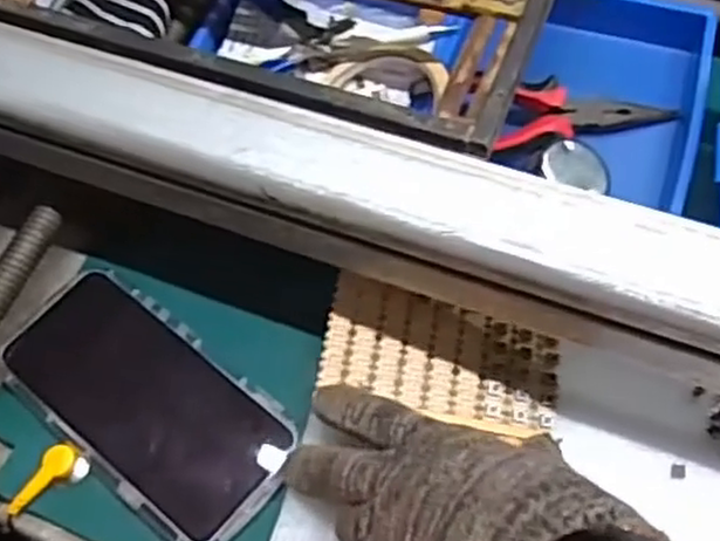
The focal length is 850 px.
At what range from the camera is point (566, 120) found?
0.490 metres

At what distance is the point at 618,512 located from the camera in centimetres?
29.5

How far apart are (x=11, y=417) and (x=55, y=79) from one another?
179mm

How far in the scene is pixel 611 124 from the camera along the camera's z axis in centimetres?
50.4

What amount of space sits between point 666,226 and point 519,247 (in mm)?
62

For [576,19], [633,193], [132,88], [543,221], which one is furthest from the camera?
[576,19]

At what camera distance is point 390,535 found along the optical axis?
333mm

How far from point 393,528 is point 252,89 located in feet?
0.695

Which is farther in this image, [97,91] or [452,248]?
[97,91]

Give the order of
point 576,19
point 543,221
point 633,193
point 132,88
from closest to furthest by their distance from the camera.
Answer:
point 543,221 < point 132,88 < point 633,193 < point 576,19

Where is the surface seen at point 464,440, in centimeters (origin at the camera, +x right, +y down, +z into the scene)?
(4.3, 6.9, 34.5)

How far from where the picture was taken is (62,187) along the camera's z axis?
483 millimetres

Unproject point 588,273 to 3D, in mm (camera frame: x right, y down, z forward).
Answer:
(94, 1, 349)

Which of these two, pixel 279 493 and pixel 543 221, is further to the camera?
pixel 279 493

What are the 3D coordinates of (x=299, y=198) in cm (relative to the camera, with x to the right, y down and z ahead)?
(-2.7, -3.2, 37.4)

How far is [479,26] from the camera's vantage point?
0.432 metres

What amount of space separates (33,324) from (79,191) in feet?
0.259

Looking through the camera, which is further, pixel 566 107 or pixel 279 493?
pixel 566 107

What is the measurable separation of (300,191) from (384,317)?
97 millimetres

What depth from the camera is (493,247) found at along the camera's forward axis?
35.8 cm

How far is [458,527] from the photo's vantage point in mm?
311

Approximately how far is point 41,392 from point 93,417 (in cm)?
3.2

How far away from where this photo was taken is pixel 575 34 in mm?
542
